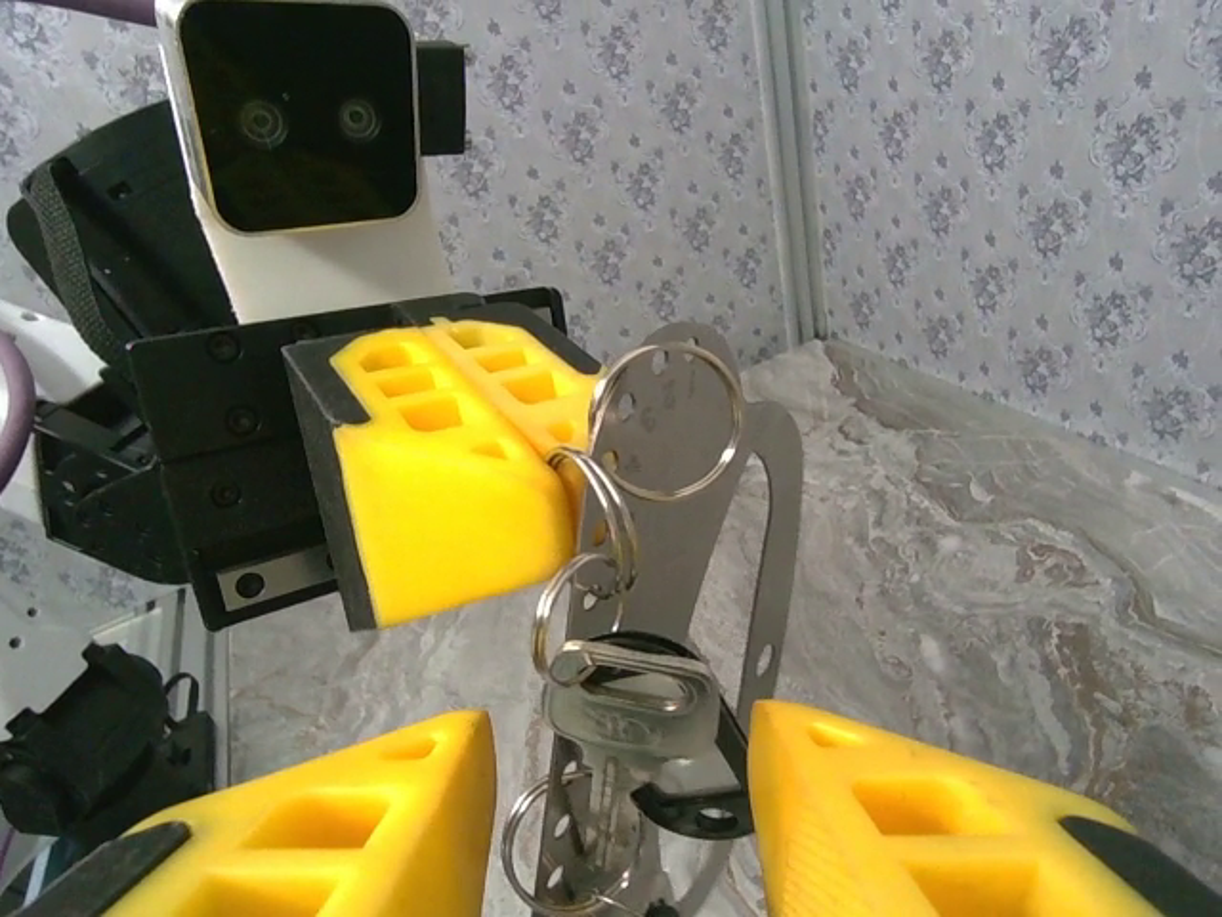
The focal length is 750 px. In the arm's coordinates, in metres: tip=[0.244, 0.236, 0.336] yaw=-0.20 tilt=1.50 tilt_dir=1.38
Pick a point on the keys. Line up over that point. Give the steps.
Keys: pixel (615, 736)
Going straight down, the gripper lands: below the image
Offset right in the image ≈ -0.004 m
Offset up in the image ≈ 0.015 m
Image right, in the arm's axes = (cos(yaw), sin(yaw)) = (cos(-0.20), sin(-0.20)) = (0.980, -0.199)
Image up, in the arm's axes = (-sin(yaw), cos(yaw)) = (0.199, 0.980)
Move = offset right · image right + offset up · image up = -0.004 · (0.980, -0.199) + 0.015 · (0.199, 0.980) = (-0.001, 0.015) m
New position = tip + move = (0.244, 0.236) + (-0.001, 0.015) = (0.243, 0.251) m
Length of the move = √((-0.001)² + 0.015²) = 0.015 m
Lined up to begin with (within 0.02 m)? 0.015 < 0.02, so yes
